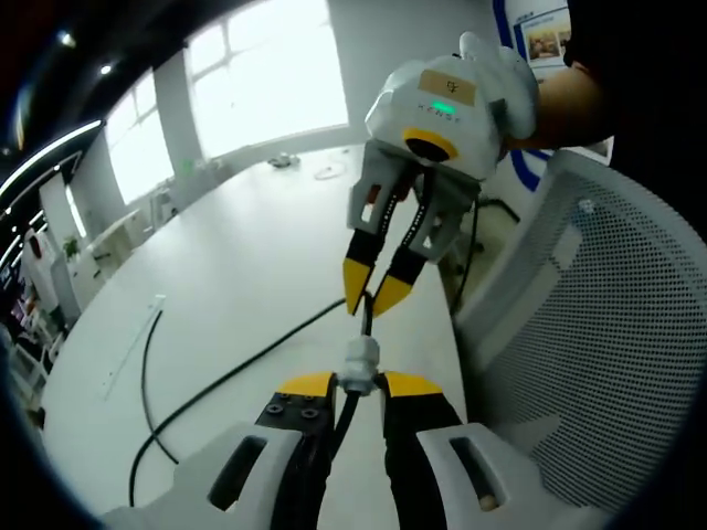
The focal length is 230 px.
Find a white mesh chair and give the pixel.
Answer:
(619, 331)

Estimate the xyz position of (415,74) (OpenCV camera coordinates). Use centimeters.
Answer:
(2.6, -8.4, 7.4)

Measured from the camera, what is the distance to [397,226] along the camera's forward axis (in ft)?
1.60

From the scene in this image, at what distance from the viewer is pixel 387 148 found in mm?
140

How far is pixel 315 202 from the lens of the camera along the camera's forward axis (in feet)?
2.22

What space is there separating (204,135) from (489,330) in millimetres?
2938

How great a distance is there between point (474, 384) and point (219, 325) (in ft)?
1.21

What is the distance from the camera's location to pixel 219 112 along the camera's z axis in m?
1.74

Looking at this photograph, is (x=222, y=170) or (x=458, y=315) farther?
(x=222, y=170)

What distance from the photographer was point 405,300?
0.32m

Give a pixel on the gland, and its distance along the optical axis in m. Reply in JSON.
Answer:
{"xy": [360, 361], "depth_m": 0.114}

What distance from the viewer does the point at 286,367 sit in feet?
0.84

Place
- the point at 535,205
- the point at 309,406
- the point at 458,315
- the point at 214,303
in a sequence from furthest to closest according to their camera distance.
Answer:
1. the point at 214,303
2. the point at 458,315
3. the point at 535,205
4. the point at 309,406

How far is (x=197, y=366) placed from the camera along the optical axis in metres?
0.26

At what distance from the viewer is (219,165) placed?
2.03m

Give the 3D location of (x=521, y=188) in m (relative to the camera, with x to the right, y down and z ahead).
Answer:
(1.402, -0.674, 1.548)

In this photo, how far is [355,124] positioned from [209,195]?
1.41 meters

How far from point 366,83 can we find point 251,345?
2160 mm

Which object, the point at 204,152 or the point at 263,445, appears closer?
the point at 263,445
